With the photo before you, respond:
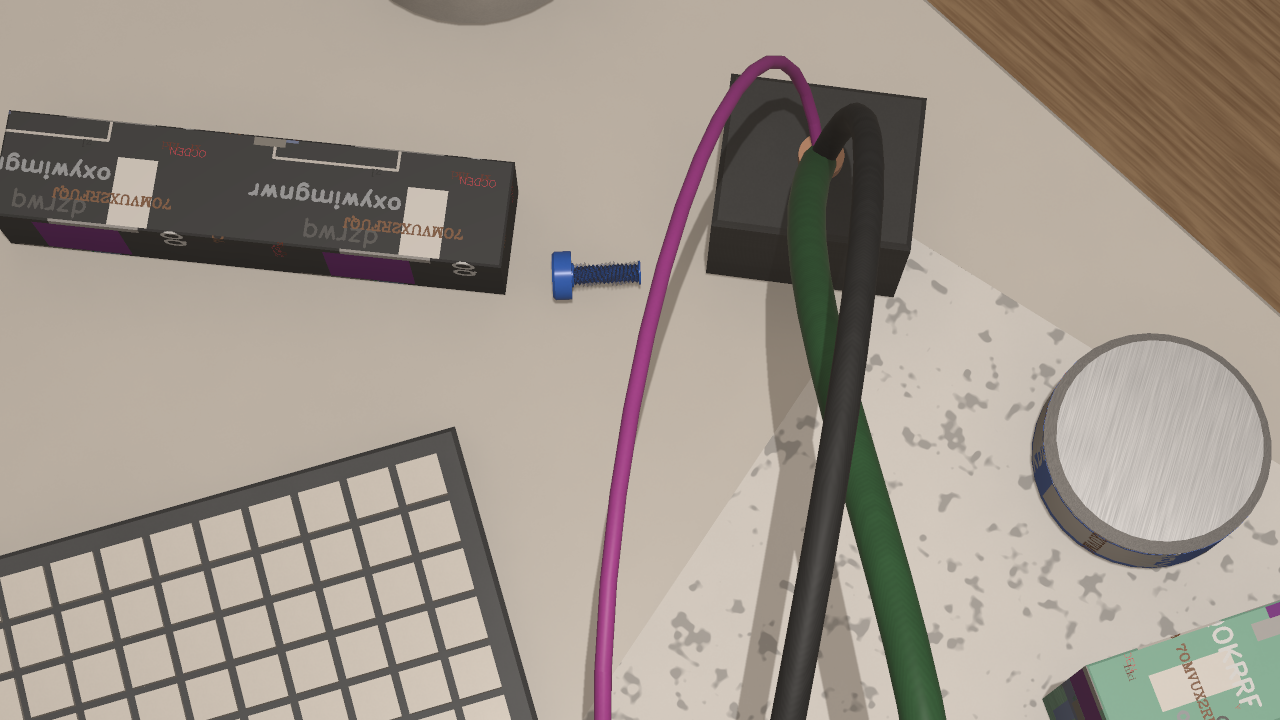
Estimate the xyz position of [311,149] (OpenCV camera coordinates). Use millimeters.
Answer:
(-126, -81, 887)

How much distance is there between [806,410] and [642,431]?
0.210 ft

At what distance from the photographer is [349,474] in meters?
0.873

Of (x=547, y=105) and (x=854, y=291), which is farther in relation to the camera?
(x=547, y=105)

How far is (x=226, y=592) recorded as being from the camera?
85.7 centimetres

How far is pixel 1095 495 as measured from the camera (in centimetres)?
85.1

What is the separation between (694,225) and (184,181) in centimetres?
19.9

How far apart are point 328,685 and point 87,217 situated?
0.658 feet

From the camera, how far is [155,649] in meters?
0.851

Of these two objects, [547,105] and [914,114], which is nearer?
[914,114]

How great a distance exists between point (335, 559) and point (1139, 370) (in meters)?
0.309

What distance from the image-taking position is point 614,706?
86.3 cm

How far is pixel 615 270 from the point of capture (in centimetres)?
89.7

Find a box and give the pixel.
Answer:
(257, 202)

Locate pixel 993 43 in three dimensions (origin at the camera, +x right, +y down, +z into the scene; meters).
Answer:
(0.244, -0.219, 1.596)

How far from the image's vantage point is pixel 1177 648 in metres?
0.784

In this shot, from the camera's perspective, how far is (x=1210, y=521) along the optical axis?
33.40 inches

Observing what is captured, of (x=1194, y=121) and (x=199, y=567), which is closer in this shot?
(x=199, y=567)
